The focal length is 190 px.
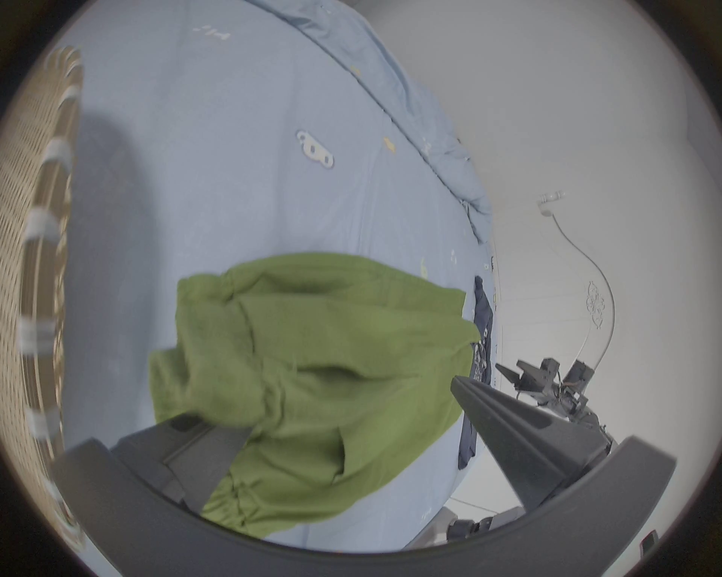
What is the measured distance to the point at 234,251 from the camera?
0.386 feet

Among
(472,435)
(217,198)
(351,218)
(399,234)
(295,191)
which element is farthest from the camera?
(472,435)

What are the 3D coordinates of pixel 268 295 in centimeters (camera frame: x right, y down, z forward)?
(-5.8, 0.4, 11.4)

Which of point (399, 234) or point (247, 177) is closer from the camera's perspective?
point (247, 177)

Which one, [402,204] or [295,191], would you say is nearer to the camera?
[295,191]

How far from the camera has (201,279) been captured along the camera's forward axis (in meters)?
0.090

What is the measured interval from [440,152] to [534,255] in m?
0.877

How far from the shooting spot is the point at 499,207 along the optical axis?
3.529 ft

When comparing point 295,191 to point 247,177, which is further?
point 295,191

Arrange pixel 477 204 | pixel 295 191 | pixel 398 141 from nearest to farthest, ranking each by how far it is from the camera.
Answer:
pixel 295 191, pixel 398 141, pixel 477 204

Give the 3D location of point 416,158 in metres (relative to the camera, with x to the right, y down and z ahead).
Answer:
(0.126, -0.299, 0.386)

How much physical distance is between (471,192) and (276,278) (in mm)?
752

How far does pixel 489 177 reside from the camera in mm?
1196

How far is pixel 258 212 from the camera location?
13.2cm

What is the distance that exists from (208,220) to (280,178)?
73 mm

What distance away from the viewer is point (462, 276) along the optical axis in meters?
0.504

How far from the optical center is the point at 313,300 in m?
0.129

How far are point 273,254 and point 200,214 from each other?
0.060 metres

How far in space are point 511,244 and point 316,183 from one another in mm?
1237

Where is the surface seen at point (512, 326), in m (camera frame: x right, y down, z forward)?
(0.779, 0.194, 0.834)

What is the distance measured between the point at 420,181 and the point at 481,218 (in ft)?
1.716

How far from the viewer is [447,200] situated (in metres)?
0.506

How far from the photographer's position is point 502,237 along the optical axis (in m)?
1.019
